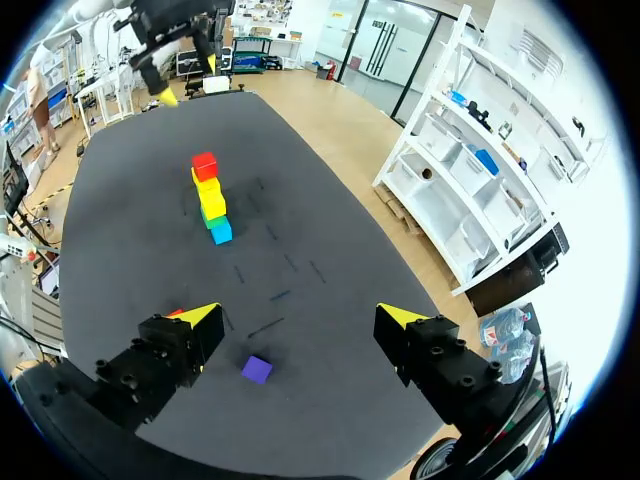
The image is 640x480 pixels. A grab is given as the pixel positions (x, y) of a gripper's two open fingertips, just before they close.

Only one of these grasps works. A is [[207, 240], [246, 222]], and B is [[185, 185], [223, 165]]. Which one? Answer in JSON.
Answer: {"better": "B", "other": "misses"}

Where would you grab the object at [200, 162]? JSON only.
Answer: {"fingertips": [[192, 199], [219, 164]]}

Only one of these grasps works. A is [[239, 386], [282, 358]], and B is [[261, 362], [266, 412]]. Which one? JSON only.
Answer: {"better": "A", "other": "finger_hits_object"}

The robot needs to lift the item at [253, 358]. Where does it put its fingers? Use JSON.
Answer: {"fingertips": [[239, 360], [274, 377]]}

